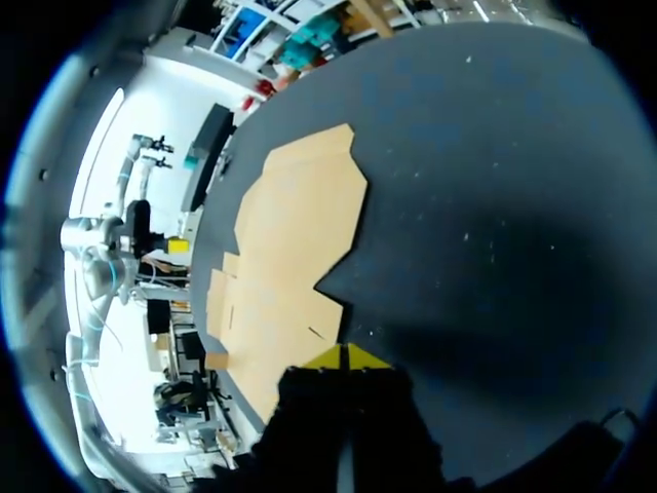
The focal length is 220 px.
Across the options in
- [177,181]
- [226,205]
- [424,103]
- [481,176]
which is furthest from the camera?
[177,181]

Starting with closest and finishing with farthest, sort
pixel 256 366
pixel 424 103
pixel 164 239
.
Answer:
pixel 424 103
pixel 256 366
pixel 164 239

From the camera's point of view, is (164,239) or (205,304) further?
(205,304)

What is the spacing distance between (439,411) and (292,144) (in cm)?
35.2

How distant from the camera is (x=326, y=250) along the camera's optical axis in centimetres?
19.4

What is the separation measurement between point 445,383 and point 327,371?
8.7cm

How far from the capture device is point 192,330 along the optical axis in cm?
200.9

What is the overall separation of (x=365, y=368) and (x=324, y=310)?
10.6cm

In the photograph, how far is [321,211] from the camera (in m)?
0.21

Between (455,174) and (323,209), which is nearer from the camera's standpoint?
(455,174)

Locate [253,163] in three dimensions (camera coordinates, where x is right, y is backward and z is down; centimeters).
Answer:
(-18.4, -37.5, -20.3)

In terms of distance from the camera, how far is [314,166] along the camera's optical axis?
9.02 inches

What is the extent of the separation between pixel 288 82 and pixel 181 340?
11.276 ft

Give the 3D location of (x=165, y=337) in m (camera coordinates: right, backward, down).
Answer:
(-2.365, -2.001, 0.978)

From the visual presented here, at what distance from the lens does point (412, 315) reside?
136 mm

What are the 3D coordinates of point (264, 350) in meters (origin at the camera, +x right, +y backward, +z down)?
(-0.101, -0.245, 0.111)

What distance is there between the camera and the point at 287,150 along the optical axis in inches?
11.06

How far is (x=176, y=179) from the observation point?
204.3 cm

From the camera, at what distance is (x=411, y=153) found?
0.500 ft

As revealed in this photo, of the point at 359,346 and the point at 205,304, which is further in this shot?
the point at 205,304

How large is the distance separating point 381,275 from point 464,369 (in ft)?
0.29

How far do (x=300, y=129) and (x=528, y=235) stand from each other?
31.4cm

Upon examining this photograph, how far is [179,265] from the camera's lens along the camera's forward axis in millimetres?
2182
